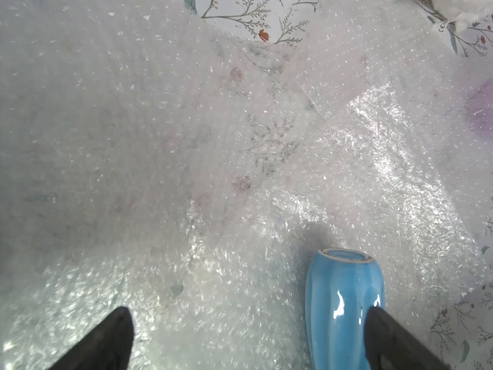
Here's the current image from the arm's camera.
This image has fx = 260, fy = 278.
* **hand move to the flattened bubble wrap @ (140, 125) (cm):** 8.2 to the left, 3.2 up, 12.3 forward
